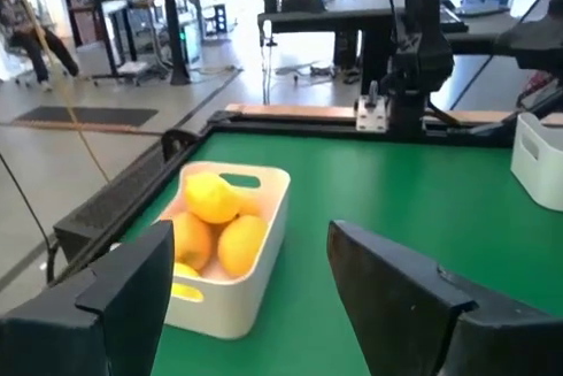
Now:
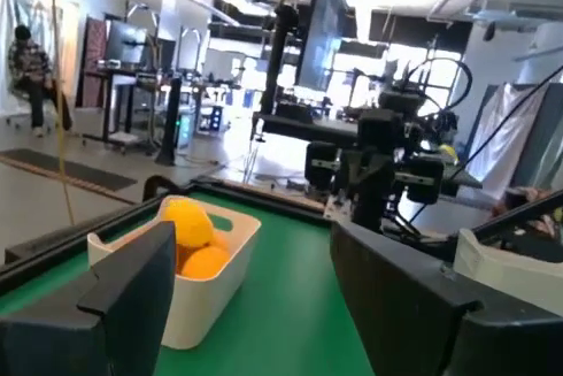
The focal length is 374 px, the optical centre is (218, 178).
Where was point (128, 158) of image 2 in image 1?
[143, 87]
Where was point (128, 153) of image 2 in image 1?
[141, 83]
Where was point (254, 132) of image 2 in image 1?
[263, 36]
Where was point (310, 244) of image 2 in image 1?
[348, 167]
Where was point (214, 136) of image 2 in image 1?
[223, 38]
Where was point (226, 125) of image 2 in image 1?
[233, 23]
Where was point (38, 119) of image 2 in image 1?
[42, 72]
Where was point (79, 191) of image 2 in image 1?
[107, 135]
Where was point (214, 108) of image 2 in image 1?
[215, 8]
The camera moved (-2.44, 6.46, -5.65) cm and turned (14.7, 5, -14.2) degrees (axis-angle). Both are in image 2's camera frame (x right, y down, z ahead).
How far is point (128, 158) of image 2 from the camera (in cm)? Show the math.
In image 1: (143, 87)
Lens distortion: small
With the camera's turn undone = (143, 87) rotated by (-14.7, -5, 14.2) degrees = (124, 164)
Shift in y = 164 - 158 = 6 px, too small to triangulate
Depth ≈ 406.2 cm
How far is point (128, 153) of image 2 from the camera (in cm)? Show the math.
In image 1: (141, 83)
Lens distortion: small
With the camera's turn undone = (141, 83) rotated by (-14.7, -5, 14.2) degrees = (124, 160)
Shift in y = 160 - 153 = 7 px, too small to triangulate
Depth ≈ 427.5 cm
